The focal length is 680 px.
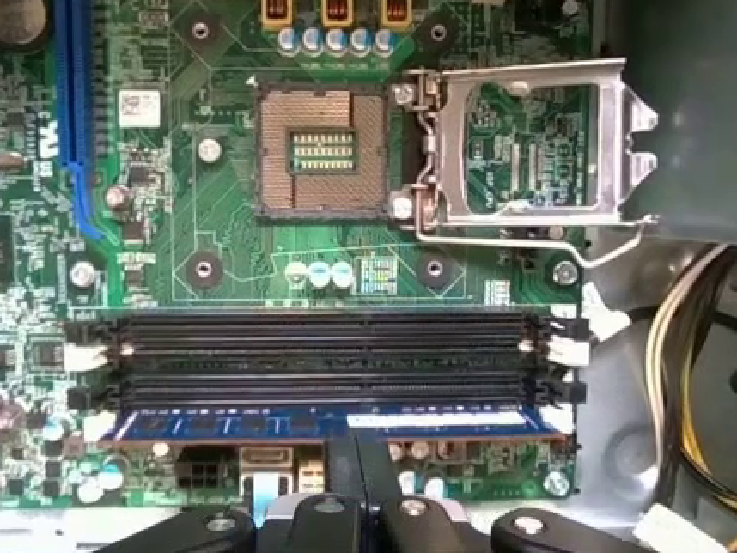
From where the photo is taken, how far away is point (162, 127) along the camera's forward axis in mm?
209

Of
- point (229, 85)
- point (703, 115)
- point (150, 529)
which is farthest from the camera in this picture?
point (229, 85)

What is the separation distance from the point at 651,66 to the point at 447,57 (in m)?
0.059

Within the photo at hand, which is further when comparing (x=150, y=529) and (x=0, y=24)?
(x=0, y=24)

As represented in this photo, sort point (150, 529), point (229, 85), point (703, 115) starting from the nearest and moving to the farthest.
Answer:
point (150, 529) < point (703, 115) < point (229, 85)

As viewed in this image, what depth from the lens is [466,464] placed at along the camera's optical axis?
9.20 inches

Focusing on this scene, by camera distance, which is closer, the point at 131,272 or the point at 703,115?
the point at 703,115

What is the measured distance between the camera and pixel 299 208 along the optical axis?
0.710ft

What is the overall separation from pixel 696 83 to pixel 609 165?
0.102 feet

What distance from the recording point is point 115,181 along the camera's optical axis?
20.9 centimetres

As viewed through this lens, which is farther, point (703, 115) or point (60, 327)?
point (60, 327)

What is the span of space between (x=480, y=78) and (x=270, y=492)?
14.2 centimetres

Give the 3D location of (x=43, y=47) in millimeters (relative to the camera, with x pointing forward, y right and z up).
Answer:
(202, -101, 72)

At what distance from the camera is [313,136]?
21.5cm

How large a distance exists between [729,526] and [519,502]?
6.5cm

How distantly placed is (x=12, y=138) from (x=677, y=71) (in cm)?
19.7

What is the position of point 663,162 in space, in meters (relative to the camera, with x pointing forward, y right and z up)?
(0.198, 0.083, 0.032)

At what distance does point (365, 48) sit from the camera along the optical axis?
20.9 cm

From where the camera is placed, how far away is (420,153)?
0.720ft

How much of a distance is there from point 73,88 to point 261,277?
0.083 meters

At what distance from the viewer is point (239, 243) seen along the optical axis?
0.216 metres

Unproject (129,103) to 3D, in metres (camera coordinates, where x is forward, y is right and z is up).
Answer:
(0.207, -0.075, 0.054)

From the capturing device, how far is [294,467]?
0.212 meters
